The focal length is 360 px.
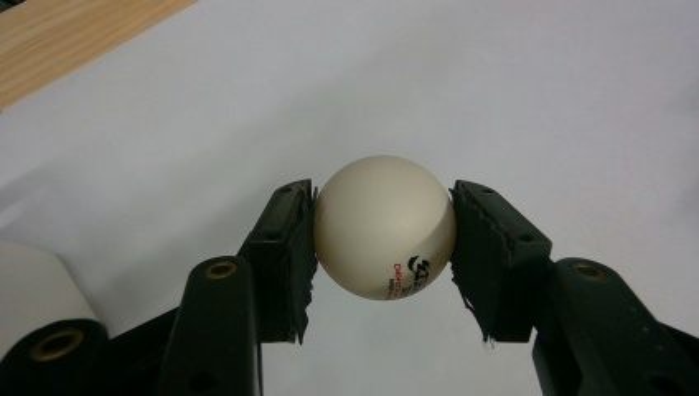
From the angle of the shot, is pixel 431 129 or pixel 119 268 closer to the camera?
pixel 119 268

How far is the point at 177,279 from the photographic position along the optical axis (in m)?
0.215

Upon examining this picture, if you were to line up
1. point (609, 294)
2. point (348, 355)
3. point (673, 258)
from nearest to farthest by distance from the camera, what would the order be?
point (609, 294) < point (348, 355) < point (673, 258)

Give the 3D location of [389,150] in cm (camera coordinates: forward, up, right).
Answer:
(24.7, 3.3, 2.8)

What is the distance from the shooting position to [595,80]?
0.274 m

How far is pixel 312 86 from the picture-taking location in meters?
0.256

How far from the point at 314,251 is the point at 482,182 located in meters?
0.180

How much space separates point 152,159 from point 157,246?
0.058 meters

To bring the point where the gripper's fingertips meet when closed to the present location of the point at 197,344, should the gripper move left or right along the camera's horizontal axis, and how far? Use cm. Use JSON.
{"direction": "left", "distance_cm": 3.2}

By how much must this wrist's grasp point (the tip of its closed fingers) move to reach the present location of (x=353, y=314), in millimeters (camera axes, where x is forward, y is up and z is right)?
(104, -63, -7)

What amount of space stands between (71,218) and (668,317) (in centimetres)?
38.5

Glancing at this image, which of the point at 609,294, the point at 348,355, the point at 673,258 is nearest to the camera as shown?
the point at 609,294

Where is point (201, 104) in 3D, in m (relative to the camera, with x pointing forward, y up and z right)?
(0.246, 0.065, -0.102)

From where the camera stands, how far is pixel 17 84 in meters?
0.248

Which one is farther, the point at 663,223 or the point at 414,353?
the point at 663,223

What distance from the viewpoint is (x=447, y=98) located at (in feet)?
0.855

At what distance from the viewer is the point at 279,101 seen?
0.823 ft

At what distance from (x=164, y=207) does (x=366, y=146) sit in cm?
13.8

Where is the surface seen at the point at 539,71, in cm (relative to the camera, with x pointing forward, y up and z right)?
(27.3, 9.7, 14.6)

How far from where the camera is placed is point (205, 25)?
26.3 cm

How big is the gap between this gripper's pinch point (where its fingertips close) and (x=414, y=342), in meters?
0.132

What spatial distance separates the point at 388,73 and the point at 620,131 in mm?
178

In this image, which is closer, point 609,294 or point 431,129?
point 609,294

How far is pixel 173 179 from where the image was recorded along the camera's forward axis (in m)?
0.231

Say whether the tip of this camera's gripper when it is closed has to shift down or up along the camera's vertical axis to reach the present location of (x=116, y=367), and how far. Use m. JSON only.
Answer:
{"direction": "down", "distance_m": 0.021}

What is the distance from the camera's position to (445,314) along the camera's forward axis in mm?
221

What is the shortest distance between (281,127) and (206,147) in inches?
2.00
